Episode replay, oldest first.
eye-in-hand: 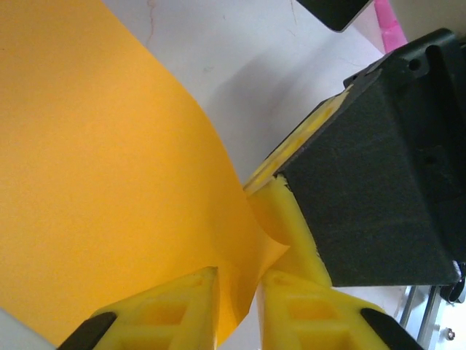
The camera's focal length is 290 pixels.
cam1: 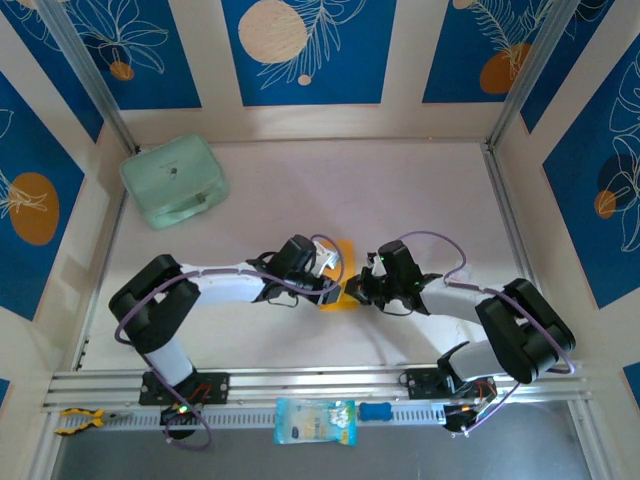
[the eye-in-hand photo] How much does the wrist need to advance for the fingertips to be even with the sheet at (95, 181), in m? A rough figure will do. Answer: 0.03 m.
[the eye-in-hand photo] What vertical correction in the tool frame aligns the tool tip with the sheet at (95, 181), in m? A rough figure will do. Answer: 0.02 m up.
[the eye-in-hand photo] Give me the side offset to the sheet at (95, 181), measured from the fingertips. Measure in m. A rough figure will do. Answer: 0.06 m left.
